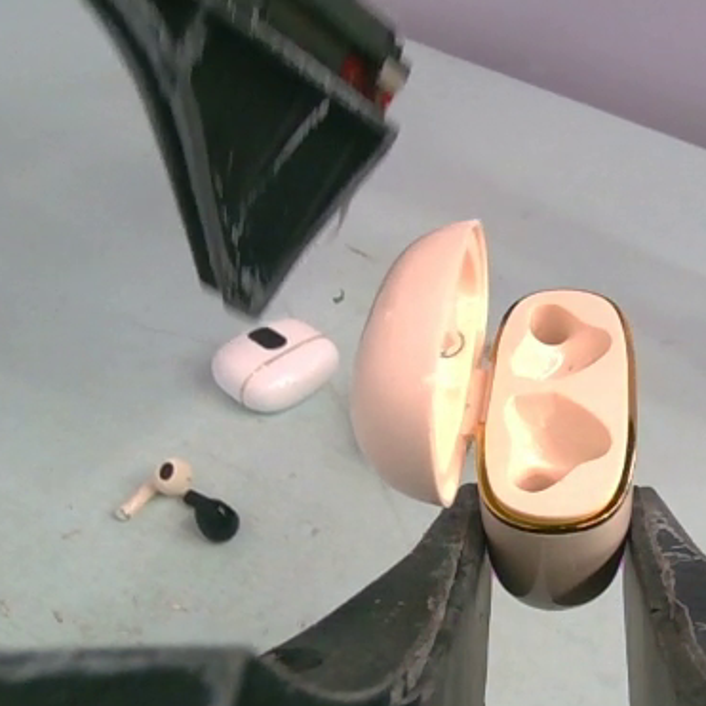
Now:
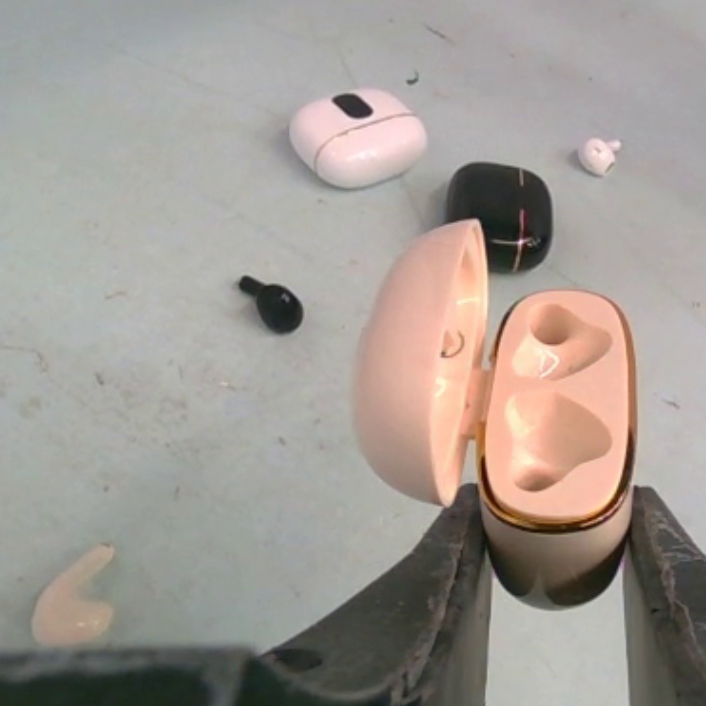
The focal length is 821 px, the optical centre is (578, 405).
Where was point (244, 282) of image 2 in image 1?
[189, 496]
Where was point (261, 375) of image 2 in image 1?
[211, 594]
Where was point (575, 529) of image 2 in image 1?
moved
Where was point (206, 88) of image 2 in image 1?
[150, 329]
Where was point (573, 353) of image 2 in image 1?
moved
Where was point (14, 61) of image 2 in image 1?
out of view
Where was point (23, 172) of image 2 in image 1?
out of view
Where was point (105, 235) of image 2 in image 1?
[60, 478]
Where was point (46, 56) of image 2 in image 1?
[3, 317]
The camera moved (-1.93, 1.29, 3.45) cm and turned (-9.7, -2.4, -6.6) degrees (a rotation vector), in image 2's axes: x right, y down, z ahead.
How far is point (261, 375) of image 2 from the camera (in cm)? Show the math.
Match in image 1: (211, 594)
Lens distortion: small
Without the rotation = (211, 594) rotated by (9.7, 2.4, 6.6) degrees = (248, 411)
Parallax in y = 411 − 375 = 36 px
Pixels from centre = 411 − 405 = 6 px
Depth = (focal length × move down − pixels from centre × move ahead) ÷ parallax = (821 × 1.29 − 6 × 3.45) ÷ 36 = (1059.09 − 20.7) ÷ 36 = 1038.39 ÷ 36 = 28.8 cm
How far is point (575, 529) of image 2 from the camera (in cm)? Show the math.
Match in image 1: it moved, so can't triangulate
Estimated depth ≈ 10.8 cm
